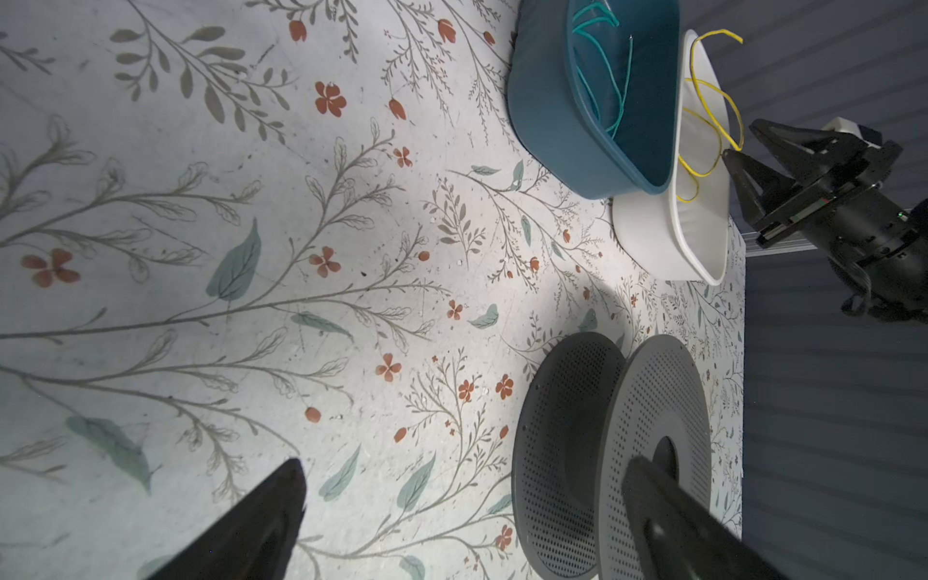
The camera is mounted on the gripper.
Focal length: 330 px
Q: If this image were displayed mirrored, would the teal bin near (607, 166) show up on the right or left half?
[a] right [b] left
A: b
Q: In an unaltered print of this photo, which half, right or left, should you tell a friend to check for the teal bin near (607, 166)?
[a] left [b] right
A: b
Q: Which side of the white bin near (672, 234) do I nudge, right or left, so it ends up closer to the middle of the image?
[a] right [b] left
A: a
